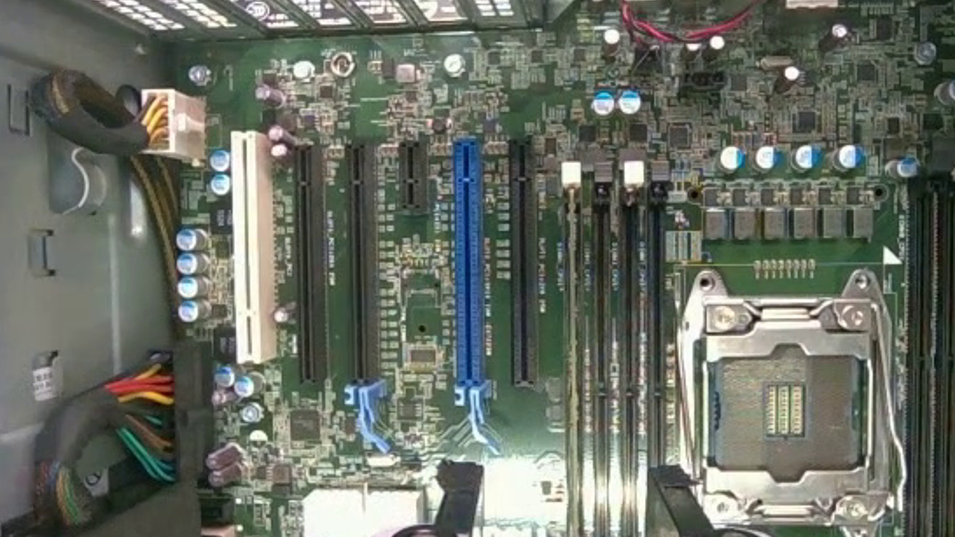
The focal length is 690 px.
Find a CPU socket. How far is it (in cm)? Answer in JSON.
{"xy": [789, 441], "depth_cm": 25.3}
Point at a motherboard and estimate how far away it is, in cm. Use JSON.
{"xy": [571, 256], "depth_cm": 25.7}
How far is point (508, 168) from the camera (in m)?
0.259
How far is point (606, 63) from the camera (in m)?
0.256
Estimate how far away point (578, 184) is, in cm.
24.1
